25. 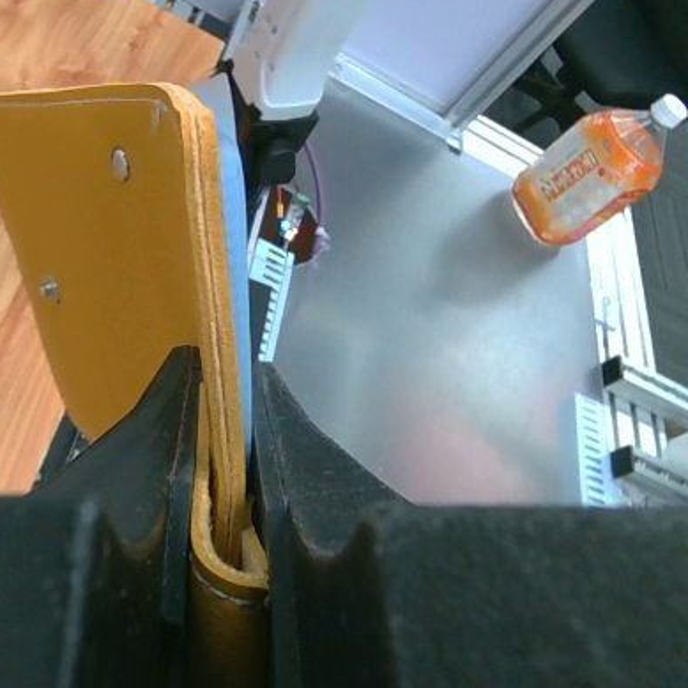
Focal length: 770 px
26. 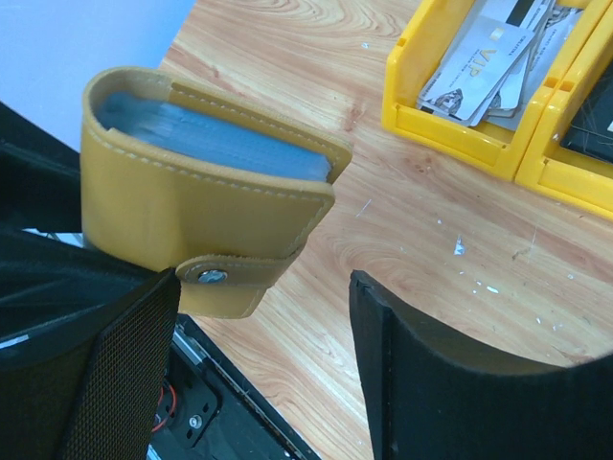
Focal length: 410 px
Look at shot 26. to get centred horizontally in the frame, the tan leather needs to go right.
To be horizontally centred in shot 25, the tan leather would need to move right.
